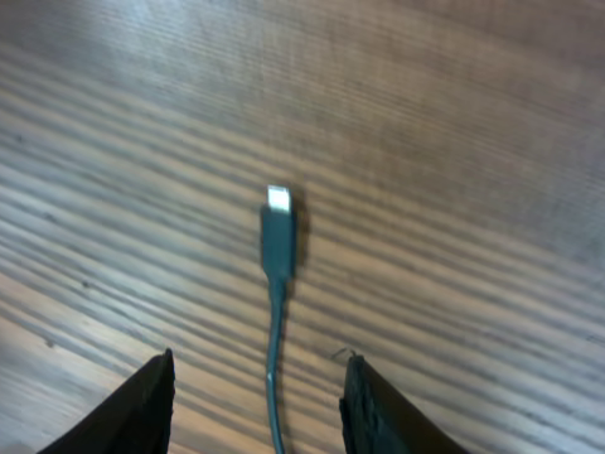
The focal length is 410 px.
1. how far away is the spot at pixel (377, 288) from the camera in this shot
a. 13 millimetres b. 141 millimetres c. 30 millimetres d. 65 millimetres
b
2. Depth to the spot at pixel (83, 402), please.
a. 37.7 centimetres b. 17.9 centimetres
b
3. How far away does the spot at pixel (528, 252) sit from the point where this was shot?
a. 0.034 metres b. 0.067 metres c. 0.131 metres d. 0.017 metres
c
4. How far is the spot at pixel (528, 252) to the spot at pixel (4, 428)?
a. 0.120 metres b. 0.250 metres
b
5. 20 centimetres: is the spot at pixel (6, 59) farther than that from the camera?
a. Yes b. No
b
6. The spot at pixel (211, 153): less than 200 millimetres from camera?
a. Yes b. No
a
